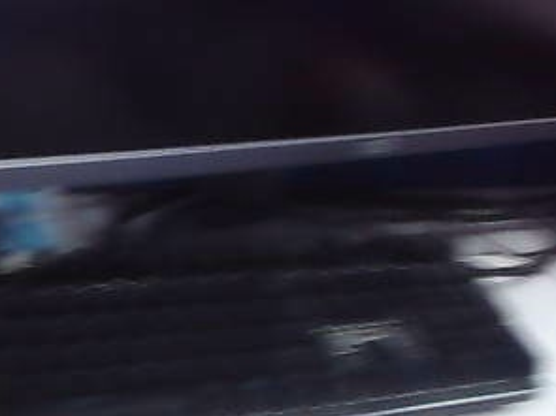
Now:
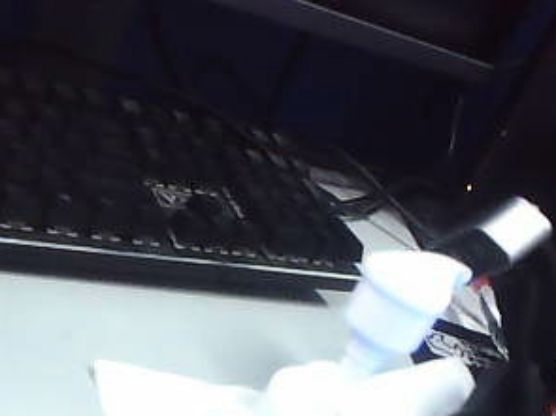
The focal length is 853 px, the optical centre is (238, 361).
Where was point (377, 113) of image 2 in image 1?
[553, 155]
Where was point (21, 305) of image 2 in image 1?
out of view
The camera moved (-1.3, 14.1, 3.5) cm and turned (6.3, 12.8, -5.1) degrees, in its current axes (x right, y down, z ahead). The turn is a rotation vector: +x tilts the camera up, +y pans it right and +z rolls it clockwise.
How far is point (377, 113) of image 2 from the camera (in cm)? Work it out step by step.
Same point in image 1: (553, 155)
Lens distortion: small
With the camera's turn undone = (553, 155) rotated by (-6.3, -12.8, 5.1) degrees = (358, 279)
Disparity in y = 279 - 113 = 166 px
Pixels from centre = 279 - 361 = -82 px
Depth = (focal length * move down - pixels from centre * move ahead) / disparity = (853 * 14.1 - (-82) * 3.5) / 166 = (12027.3 - (-287)) / 166 = 12314.3 / 166 = 74.2 cm
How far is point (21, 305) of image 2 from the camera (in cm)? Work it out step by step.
Same point in image 1: out of view, so can't triangulate
Estimated depth ≈ 40.4 cm
